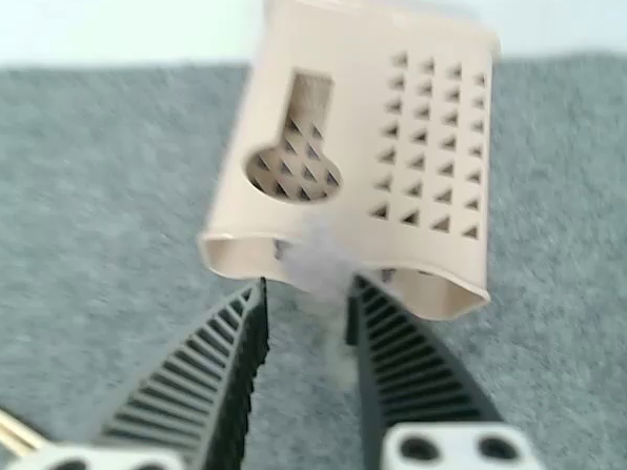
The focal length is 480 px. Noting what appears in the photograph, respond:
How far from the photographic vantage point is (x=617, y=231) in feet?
0.94

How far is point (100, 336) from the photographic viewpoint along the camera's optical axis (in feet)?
0.88

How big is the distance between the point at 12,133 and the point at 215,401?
10.99 inches

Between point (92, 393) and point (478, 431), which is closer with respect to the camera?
point (478, 431)

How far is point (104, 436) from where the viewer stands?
0.08m

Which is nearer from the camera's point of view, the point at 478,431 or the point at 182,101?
the point at 478,431

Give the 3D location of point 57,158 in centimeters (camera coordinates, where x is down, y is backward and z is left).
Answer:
(-4.7, -29.2, 15.7)

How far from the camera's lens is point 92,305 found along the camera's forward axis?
271mm

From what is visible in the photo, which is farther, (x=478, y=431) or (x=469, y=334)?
(x=469, y=334)

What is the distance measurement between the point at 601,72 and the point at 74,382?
1.202 feet

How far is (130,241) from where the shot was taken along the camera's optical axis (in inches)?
11.00

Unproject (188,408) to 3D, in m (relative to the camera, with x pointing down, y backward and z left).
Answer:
(0.033, -0.090, 0.023)

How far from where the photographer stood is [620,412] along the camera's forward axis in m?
0.27

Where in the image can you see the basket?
(435, 143)

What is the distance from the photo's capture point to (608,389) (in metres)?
0.27

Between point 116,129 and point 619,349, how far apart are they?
0.33 meters

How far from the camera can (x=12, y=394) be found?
0.26m
